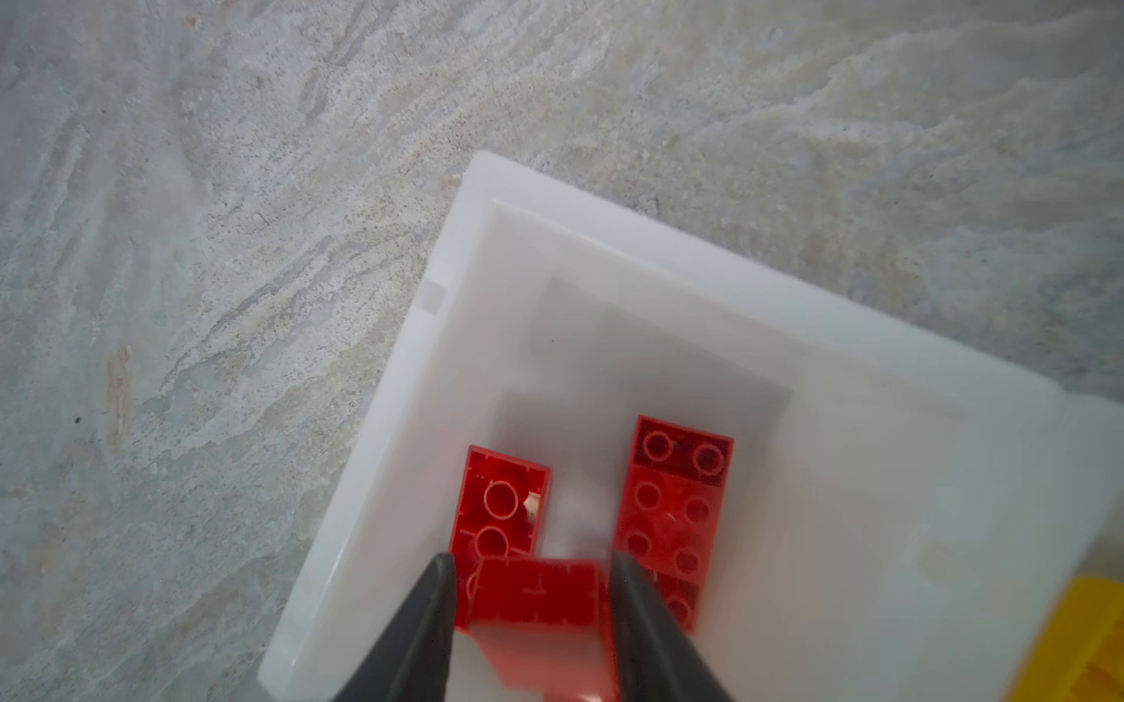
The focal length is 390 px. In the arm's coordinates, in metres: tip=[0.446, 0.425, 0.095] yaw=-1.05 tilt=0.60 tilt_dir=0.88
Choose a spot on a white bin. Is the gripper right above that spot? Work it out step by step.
White bin: at (669, 249)
Where the gripper would land: (529, 576)
Error right in the picture ≈ 0.033 m
Error up in the picture ≈ 0.070 m
Picture right, in the arm's axes = (cos(yaw), sin(yaw)) = (cos(-1.05), sin(-1.05)) = (0.498, -0.867)
Picture up, in the arm's axes = (-sin(yaw), cos(yaw)) = (0.867, 0.498)
Move = error right * picture right + error up * picture up = 0.033 * (0.498, -0.867) + 0.070 * (0.867, 0.498) = (0.077, 0.006) m
New position = tip + move = (0.446, 0.425) + (0.077, 0.006) = (0.523, 0.431) m
Distance to move = sqrt(0.077^2 + 0.006^2) = 0.077 m
Lined up (within 0.02 m)? 0.077 >= 0.02, so no
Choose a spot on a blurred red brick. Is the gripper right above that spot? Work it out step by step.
Blurred red brick: at (539, 598)
Where the gripper would land: (529, 576)
Error right in the picture ≈ 0.002 m
Error up in the picture ≈ -0.004 m
Picture right, in the arm's axes = (cos(yaw), sin(yaw)) = (cos(-1.05), sin(-1.05)) = (0.498, -0.867)
Picture up, in the arm's axes = (-sin(yaw), cos(yaw)) = (0.867, 0.498)
Move = error right * picture right + error up * picture up = 0.002 * (0.498, -0.867) + (-0.004) * (0.867, 0.498) = (-0.002, -0.004) m
New position = tip + move = (0.446, 0.425) + (-0.002, -0.004) = (0.444, 0.421) m
Distance to move = sqrt((-0.002)^2 + (-0.004)^2) = 0.004 m
Lined up (within 0.02 m)? 0.004 < 0.02, so yes
